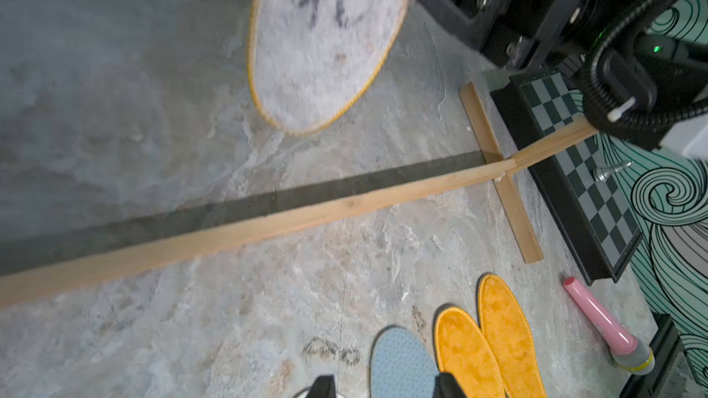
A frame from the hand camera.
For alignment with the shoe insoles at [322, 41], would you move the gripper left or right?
left

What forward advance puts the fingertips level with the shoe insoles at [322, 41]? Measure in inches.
5.0

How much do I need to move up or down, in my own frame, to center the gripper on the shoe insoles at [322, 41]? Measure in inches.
3.8 up

